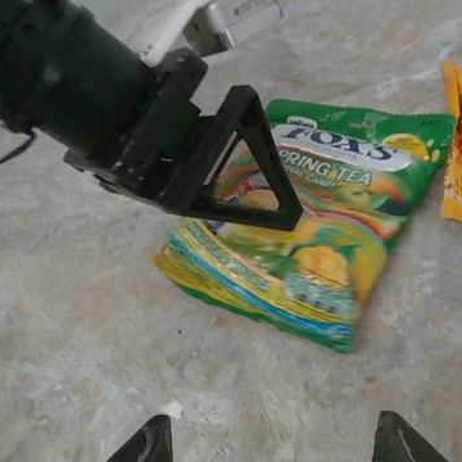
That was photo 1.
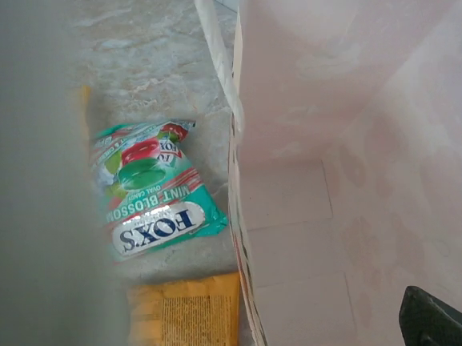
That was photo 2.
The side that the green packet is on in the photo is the left.
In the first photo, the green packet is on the right.
